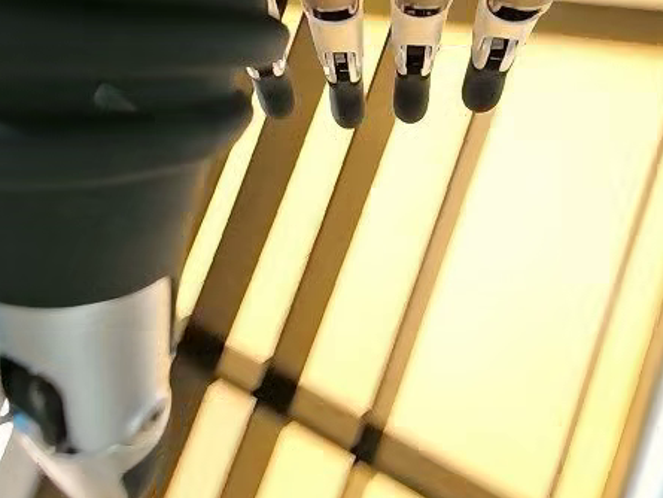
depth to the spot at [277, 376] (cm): 87
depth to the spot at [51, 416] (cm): 7
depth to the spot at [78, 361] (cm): 7
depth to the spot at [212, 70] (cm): 6
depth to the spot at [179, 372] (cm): 95
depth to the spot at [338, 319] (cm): 83
